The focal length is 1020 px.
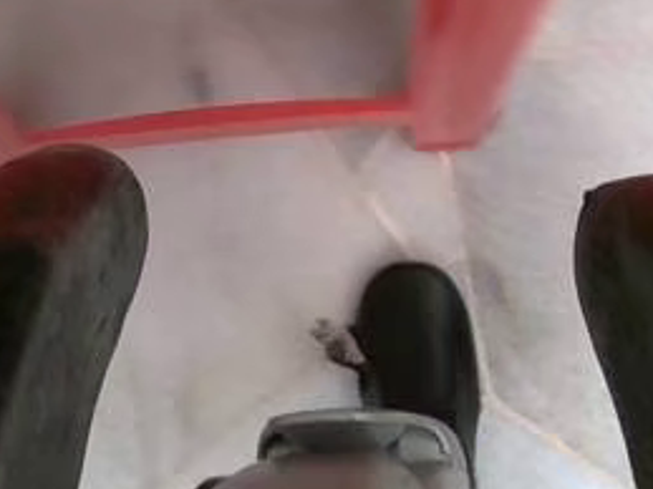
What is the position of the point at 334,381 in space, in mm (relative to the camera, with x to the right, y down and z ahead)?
(3, 85, 648)

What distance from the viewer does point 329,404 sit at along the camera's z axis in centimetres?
64.9

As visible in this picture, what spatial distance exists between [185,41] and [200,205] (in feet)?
0.342

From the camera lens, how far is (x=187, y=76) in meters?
0.635

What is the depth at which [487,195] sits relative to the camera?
647mm

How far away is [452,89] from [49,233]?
402 millimetres

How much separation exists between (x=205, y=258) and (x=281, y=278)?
49 millimetres

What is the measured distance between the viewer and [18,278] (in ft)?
0.229

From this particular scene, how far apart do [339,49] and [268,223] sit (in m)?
0.119

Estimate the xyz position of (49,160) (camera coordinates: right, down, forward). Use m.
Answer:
(-0.027, -0.008, 0.096)

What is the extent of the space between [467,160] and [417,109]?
0.477ft

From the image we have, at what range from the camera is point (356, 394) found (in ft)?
2.125

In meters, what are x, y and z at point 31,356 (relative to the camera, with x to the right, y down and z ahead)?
(-0.020, 0.007, 0.069)

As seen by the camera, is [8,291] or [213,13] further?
[213,13]

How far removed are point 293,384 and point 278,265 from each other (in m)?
0.074

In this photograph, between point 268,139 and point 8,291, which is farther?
point 268,139

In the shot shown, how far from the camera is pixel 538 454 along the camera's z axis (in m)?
0.653

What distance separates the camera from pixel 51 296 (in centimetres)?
7.2

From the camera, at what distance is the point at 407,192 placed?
645mm

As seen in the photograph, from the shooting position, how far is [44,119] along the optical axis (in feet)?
2.079
